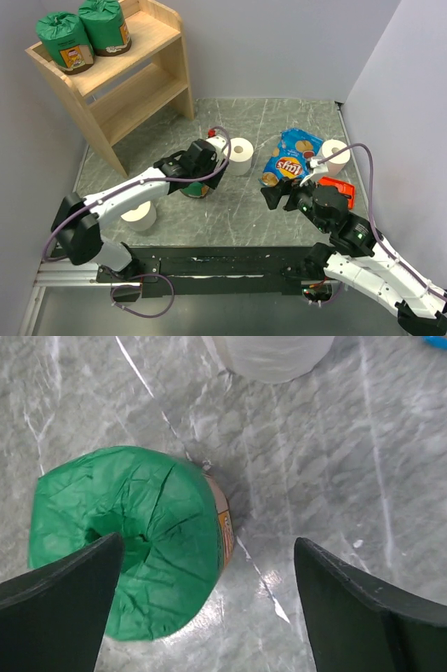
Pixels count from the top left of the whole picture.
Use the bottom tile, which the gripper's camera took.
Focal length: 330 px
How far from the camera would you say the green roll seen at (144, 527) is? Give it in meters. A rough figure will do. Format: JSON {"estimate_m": 0.18}
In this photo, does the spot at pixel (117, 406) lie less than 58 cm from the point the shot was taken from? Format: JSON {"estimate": true}
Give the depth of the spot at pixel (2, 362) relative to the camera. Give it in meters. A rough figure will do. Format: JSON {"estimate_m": 0.30}
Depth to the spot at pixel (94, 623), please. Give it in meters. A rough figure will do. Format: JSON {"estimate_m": 0.12}
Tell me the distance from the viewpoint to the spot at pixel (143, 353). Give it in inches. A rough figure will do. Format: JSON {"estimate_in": 11}
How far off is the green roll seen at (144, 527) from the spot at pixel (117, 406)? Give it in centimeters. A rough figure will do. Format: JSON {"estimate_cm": 15}
